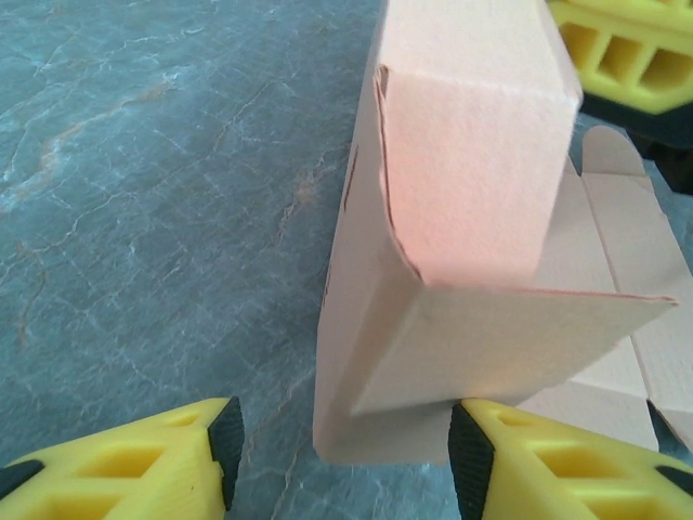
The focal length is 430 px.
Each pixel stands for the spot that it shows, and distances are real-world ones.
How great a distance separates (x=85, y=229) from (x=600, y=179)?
279 mm

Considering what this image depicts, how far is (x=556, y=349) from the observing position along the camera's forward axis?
0.07 m

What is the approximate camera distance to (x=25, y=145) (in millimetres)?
187

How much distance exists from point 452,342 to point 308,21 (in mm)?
292

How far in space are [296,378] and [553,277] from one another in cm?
13.6

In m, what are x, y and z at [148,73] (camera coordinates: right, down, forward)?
(-0.105, -0.103, 0.231)

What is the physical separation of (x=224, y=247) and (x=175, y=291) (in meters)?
0.03

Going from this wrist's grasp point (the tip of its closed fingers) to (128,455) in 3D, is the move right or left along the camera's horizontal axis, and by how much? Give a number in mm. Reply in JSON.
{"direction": "left", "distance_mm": 37}

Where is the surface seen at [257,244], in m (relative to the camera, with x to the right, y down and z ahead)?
(-0.036, -0.007, 0.184)

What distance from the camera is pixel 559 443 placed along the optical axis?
0.228 ft

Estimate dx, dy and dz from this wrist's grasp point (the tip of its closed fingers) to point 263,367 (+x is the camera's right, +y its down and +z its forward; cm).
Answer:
(-2.9, 0.4, 6.1)

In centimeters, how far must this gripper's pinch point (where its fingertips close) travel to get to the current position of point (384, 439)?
2.3

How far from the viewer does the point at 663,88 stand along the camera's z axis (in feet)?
0.36

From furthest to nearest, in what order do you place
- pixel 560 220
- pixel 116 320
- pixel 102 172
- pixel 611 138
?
1. pixel 611 138
2. pixel 560 220
3. pixel 102 172
4. pixel 116 320

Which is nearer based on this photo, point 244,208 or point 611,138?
point 244,208

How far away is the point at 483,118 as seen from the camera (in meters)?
0.07

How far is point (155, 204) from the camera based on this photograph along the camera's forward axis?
184 mm

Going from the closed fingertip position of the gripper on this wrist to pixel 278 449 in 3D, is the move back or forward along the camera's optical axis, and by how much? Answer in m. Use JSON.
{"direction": "forward", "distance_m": 0.047}

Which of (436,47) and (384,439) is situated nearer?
(436,47)

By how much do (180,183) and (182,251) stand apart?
0.124 feet

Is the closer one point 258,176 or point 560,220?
point 258,176

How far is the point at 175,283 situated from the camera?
6.53 inches

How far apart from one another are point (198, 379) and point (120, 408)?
0.083 ft

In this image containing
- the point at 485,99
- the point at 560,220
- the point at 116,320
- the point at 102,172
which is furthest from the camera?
the point at 560,220

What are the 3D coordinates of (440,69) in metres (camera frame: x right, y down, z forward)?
(0.016, -0.031, 0.070)

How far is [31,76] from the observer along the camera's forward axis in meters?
0.21

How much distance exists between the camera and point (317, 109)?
0.24 meters
